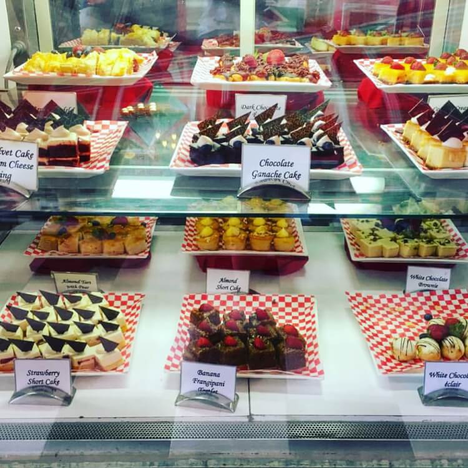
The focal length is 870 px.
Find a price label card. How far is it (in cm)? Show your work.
Pixel: (276, 165)
Opposite edges: (242, 163), (309, 166)
Apparent size = sqrt((309 - 242)**2 + (166 - 163)**2) = 67 px
Actual size ~ 9.0 cm
Distance from the camera = focal length * actual size / apparent size = 870 * 9.0 / 67 = 116.9 cm
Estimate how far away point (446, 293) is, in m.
1.454
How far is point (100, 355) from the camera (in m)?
1.287
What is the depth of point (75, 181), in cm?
125.6
